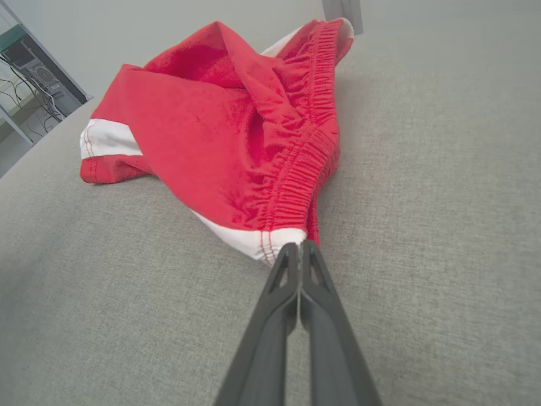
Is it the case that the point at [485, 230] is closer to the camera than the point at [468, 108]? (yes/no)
yes
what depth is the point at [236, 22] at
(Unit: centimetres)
approx. 66.1 cm
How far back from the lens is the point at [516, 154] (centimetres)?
approx. 13.8 cm
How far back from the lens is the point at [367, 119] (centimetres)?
approx. 20.1 cm
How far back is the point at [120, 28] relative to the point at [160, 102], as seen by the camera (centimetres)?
approx. 59.2 cm
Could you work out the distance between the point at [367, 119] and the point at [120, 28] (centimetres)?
approx. 87.0 cm
